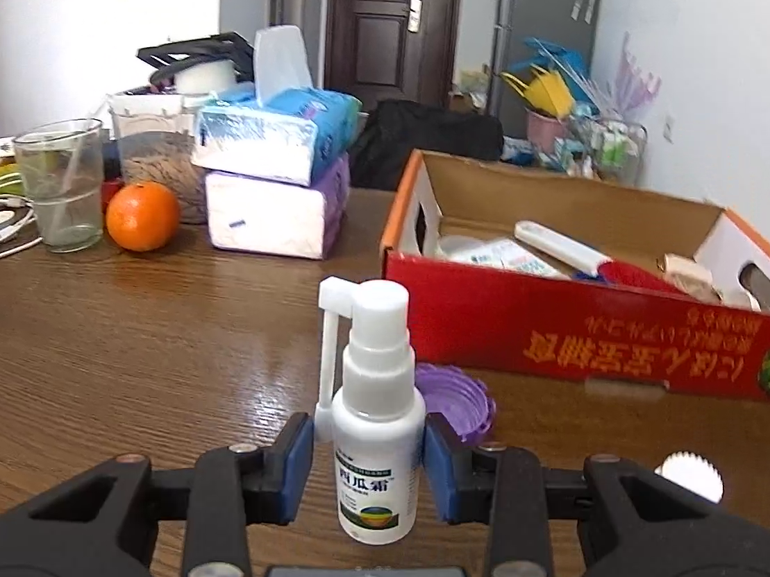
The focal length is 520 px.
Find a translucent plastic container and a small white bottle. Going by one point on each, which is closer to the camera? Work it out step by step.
Translucent plastic container: at (154, 128), depth ≈ 40.9 cm
Small white bottle: at (373, 419), depth ≈ 12.8 cm
Depths: 12.8 < 40.9
Answer: small white bottle
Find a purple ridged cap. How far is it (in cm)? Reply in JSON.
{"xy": [455, 394], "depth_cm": 25.1}
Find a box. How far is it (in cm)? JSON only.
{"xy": [470, 315], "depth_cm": 27.9}
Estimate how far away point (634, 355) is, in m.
0.28
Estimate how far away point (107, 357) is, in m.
0.28
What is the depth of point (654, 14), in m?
1.60
